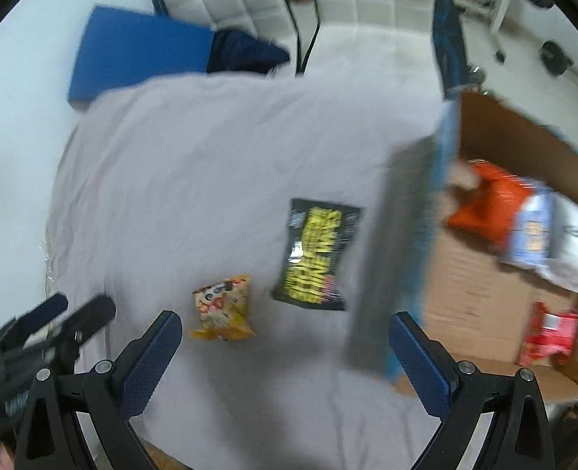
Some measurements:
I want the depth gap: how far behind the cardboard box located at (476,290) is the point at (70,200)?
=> About 0.164 m
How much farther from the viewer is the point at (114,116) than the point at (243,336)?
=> About 0.115 m
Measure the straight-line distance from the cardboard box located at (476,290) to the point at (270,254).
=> About 0.253 m
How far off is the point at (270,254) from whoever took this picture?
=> About 0.293 m
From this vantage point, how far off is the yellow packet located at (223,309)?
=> About 0.272 m
